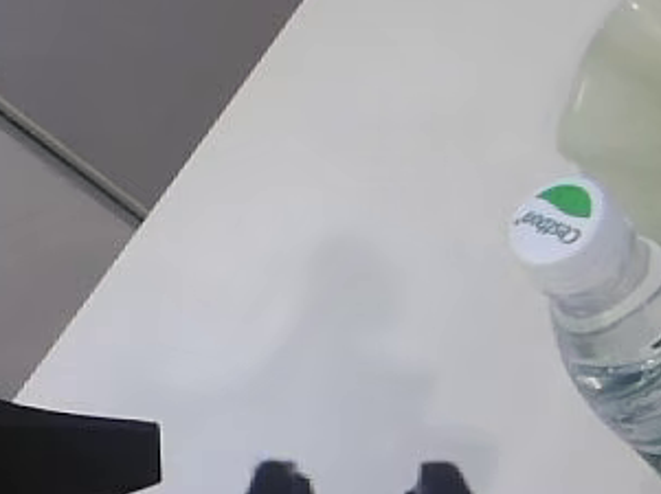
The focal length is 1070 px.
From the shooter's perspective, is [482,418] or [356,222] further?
[356,222]

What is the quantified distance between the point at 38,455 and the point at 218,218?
1.455 feet

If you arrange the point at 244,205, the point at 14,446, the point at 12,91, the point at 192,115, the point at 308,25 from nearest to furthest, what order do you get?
the point at 14,446 → the point at 244,205 → the point at 308,25 → the point at 12,91 → the point at 192,115

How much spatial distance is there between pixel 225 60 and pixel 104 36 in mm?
188

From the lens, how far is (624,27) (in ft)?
1.757

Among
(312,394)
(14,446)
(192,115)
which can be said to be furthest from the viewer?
(192,115)

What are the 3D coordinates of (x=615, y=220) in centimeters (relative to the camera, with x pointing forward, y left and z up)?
(30.7, -8.2, 0.8)

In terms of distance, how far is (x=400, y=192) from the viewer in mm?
659

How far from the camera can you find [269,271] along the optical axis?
0.701m

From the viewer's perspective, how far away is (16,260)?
1.384 meters

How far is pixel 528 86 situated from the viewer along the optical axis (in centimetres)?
63.8

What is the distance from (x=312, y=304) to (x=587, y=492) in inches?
9.39

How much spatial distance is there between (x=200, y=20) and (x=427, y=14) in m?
0.766

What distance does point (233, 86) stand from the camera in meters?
1.512

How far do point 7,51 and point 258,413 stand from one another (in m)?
0.805

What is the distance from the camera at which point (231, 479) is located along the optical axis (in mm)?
613

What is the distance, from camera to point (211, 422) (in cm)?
65.4

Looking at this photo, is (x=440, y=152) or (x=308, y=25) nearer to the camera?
(x=440, y=152)

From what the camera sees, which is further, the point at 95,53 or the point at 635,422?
the point at 95,53

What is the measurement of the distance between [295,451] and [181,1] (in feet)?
3.172

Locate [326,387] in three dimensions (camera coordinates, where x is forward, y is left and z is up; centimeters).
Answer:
(60.6, 0.2, -7.9)

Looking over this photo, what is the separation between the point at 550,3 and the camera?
66.8cm

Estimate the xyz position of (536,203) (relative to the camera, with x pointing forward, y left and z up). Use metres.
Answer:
(0.319, -0.061, 0.013)
